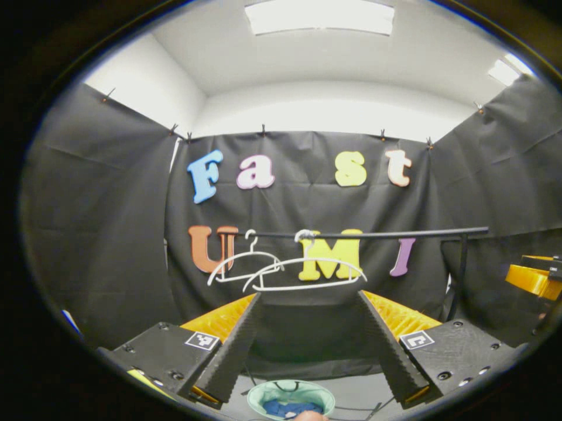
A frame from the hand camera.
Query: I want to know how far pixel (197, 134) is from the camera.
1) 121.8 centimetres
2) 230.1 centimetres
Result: 1
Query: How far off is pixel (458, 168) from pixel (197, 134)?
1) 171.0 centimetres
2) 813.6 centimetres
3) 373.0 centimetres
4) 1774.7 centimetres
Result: 1
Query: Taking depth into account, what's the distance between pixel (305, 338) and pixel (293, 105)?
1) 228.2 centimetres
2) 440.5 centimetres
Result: 1
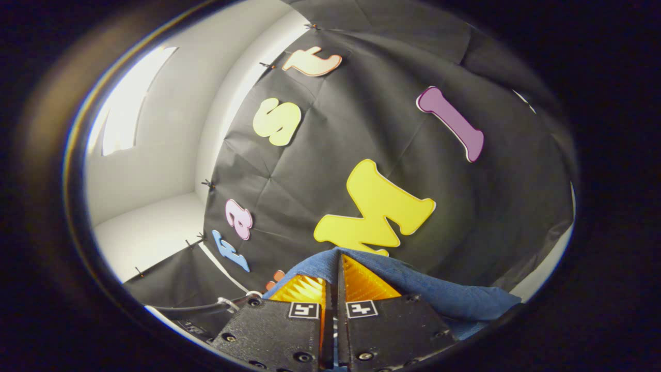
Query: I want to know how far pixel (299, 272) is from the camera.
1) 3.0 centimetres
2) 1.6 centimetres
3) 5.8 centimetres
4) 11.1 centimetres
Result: 4
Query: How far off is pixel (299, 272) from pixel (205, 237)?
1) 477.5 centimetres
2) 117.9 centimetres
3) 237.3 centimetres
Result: 2
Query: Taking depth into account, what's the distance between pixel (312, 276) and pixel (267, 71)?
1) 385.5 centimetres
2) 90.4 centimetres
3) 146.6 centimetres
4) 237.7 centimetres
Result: 2
